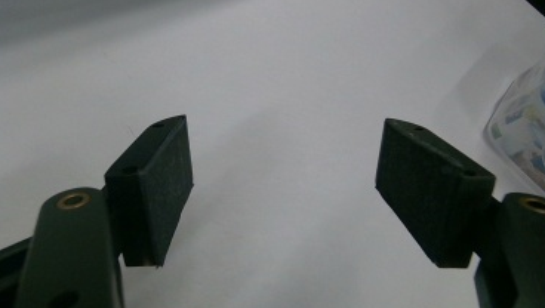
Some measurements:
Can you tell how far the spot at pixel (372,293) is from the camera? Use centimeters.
The spot at pixel (372,293) sits about 15.2 cm away.

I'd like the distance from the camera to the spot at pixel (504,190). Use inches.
About 8.8 in from the camera.

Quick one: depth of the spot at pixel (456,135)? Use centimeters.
I'd say 22.9 cm.

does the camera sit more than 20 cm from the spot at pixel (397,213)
No.

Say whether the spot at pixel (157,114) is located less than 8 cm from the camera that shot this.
No.

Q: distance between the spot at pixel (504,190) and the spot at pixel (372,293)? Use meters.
Straight line: 0.138 m.

